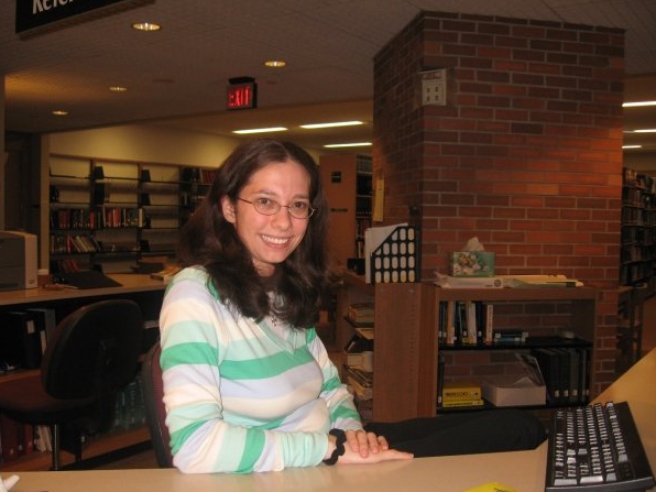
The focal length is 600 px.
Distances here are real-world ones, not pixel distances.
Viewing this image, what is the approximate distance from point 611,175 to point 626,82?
2.33 metres

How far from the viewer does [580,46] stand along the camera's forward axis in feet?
12.4

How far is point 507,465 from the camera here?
3.81 feet

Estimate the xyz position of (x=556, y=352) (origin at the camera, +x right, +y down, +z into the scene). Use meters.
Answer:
(1.34, 0.62, 3.53)

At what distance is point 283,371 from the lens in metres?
1.33

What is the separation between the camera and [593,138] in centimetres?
383

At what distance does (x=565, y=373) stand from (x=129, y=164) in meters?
8.14

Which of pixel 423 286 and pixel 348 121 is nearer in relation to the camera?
pixel 423 286

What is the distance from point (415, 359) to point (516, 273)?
862 mm

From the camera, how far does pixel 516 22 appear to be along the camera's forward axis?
145 inches

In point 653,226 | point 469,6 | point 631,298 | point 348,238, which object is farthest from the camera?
point 653,226

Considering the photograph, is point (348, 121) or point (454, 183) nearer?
point (454, 183)

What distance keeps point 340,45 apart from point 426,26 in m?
0.94

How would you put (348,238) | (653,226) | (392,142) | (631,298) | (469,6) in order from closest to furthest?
1. (469,6)
2. (392,142)
3. (631,298)
4. (348,238)
5. (653,226)

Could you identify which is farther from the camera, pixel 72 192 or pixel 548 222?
pixel 72 192

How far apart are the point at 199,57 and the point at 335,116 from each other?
381 centimetres

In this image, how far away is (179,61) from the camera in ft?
16.2

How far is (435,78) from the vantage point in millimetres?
3525

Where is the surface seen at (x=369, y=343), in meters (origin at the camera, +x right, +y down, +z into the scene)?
(0.28, 0.66, 4.08)

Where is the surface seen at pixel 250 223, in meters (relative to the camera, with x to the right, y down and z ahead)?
(-0.18, -0.05, 1.39)

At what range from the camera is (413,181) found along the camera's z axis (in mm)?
3772

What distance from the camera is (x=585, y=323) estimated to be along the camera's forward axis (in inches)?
142

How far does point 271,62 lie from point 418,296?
8.02ft
